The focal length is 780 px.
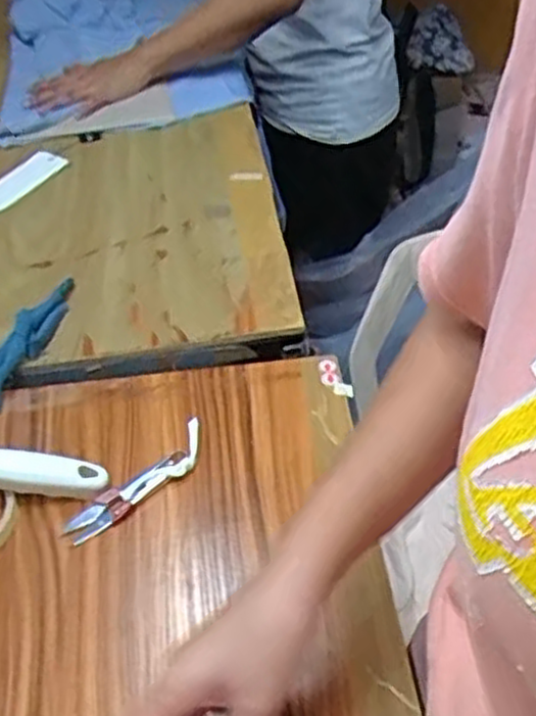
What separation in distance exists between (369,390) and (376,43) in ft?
1.882

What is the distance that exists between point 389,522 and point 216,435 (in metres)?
0.220

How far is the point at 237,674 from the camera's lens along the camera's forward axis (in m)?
0.372

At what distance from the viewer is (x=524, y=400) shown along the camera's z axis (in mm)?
233

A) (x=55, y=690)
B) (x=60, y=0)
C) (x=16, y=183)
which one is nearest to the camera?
(x=55, y=690)

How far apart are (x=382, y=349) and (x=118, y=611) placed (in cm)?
54.6

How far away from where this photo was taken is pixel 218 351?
68.4 cm

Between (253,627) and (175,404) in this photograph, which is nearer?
(253,627)

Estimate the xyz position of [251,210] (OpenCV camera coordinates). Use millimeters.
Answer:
(-16, -152, 847)

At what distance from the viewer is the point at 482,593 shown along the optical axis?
0.810 ft

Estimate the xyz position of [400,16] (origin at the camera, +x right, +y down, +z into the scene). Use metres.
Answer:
(0.318, -0.803, 1.930)

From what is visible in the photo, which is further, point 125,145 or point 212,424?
point 125,145

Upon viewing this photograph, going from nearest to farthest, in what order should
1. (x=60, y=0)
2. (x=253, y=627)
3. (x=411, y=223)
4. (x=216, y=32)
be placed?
(x=253, y=627) < (x=216, y=32) < (x=60, y=0) < (x=411, y=223)

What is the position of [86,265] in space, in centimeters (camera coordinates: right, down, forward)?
(-17.3, -8.7, 77.9)

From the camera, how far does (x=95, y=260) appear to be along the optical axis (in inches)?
30.83

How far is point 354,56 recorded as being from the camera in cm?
119.4

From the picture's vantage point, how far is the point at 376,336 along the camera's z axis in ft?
3.163

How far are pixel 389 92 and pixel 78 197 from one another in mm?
614

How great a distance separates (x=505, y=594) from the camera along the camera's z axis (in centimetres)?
23.2

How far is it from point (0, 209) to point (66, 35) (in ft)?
1.323

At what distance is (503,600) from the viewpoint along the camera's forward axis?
0.233 metres

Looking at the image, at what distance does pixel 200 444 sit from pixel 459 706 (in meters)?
0.303

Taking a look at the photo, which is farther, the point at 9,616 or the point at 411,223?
the point at 411,223
